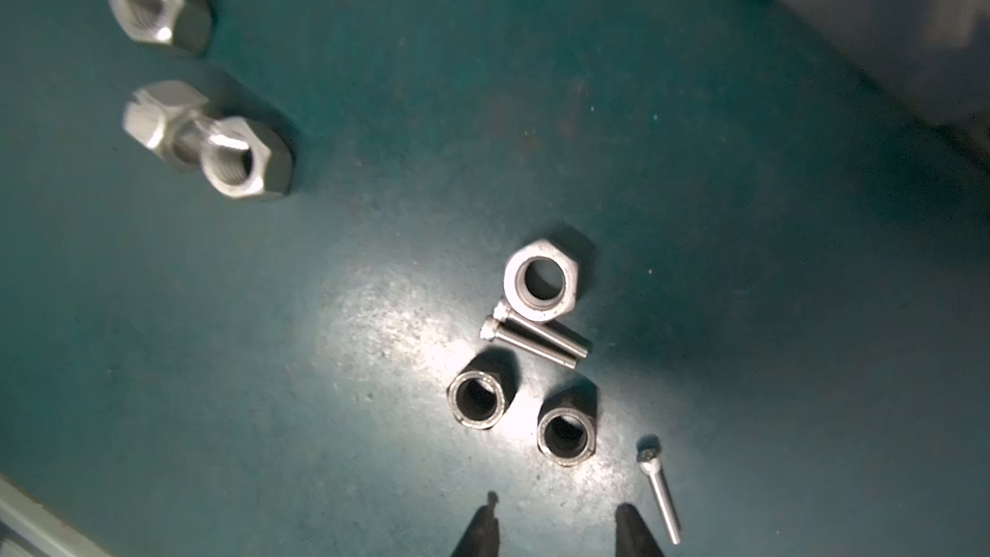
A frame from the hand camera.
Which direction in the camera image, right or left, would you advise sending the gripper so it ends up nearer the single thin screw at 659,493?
right
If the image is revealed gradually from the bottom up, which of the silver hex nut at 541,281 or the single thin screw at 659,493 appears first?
the single thin screw
